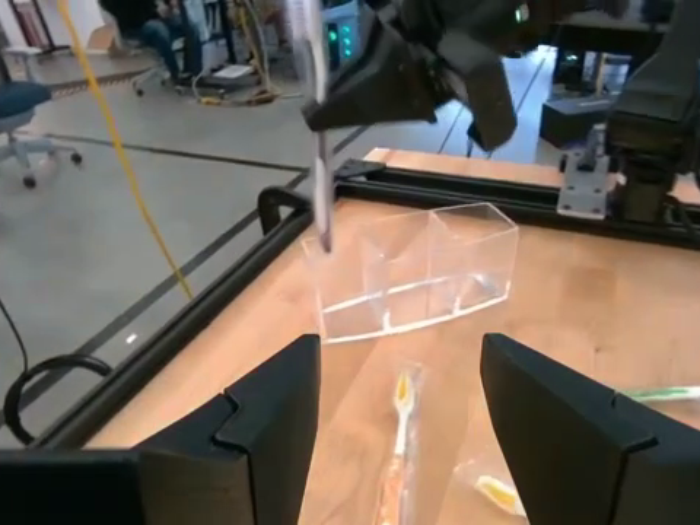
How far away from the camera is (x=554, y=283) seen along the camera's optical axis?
0.46 m

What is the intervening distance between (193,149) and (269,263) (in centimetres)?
319.0

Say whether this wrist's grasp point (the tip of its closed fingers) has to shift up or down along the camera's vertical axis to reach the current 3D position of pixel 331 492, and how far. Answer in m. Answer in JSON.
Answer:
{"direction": "down", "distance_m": 0.129}

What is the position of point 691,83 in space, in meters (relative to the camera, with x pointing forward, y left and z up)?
(0.430, -0.316, 0.165)

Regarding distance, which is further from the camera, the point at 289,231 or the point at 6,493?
the point at 289,231

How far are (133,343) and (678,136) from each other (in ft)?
5.73

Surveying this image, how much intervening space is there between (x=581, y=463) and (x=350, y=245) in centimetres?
48.1

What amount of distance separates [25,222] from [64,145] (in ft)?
4.15

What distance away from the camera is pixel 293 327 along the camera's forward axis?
0.44m

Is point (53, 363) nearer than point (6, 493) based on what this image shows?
No

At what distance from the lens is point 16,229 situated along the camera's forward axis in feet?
8.43

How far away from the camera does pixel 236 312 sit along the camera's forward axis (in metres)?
0.46

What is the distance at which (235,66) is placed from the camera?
477.5 centimetres

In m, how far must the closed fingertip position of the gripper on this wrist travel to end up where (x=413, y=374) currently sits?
0.28

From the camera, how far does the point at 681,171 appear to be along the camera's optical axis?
47.4 centimetres

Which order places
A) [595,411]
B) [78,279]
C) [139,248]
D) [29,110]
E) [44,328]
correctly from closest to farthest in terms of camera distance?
[595,411]
[44,328]
[78,279]
[139,248]
[29,110]

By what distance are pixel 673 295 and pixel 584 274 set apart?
0.08m

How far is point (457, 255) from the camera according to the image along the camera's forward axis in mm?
416

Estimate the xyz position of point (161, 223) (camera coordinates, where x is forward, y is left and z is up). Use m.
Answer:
(2.514, 1.002, 0.204)

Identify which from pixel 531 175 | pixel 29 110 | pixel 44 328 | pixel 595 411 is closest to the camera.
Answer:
pixel 595 411

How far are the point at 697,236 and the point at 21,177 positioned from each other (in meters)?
3.78

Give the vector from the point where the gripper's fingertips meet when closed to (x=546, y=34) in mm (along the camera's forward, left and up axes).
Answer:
(179, -109, 160)

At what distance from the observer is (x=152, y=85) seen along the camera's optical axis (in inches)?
196.95

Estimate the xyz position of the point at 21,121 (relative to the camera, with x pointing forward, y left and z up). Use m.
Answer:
(3.053, 2.125, 0.909)

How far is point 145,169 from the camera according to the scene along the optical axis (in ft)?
10.40

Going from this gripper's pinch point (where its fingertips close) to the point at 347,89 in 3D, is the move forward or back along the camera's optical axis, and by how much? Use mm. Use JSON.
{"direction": "forward", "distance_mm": 167}

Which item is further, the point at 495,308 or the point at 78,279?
the point at 78,279
